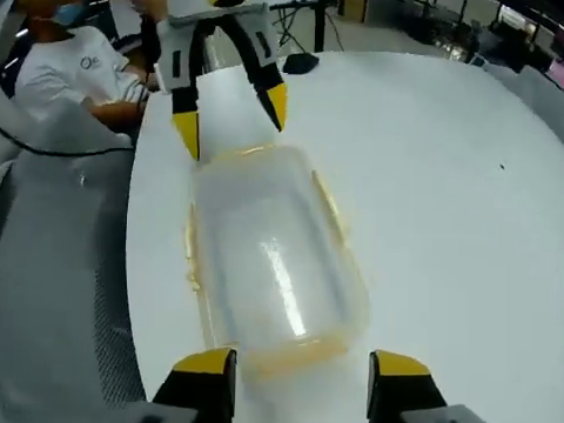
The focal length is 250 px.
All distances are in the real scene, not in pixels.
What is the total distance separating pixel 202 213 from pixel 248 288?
108mm

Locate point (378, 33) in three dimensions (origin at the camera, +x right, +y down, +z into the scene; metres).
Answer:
(1.474, -2.909, 2.988)

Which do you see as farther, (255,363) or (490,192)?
(490,192)

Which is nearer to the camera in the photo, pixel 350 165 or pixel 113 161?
pixel 350 165

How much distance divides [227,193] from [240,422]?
9.66 inches

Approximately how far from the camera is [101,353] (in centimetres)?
17.9

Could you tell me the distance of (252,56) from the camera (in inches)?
7.51

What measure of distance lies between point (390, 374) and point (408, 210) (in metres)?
0.223

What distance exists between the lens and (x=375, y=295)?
209 mm

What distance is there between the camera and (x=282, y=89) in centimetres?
21.6

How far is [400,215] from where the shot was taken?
0.258 metres

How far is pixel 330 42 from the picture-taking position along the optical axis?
2.450 m

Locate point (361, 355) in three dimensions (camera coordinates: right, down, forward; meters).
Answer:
(0.067, 0.124, 0.179)

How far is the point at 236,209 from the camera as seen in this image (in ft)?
0.909

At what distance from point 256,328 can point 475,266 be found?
0.808ft

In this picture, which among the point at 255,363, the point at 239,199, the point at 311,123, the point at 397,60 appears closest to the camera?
the point at 255,363

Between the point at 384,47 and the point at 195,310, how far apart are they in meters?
3.500

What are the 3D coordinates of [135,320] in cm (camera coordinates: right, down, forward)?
(-15.6, 11.0, 20.9)

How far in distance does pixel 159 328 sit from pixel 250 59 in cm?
26.9

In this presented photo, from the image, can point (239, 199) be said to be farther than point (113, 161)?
No

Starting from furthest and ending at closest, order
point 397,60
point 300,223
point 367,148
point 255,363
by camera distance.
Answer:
point 397,60 → point 367,148 → point 300,223 → point 255,363

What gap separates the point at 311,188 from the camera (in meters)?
0.287

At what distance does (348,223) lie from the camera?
256 millimetres
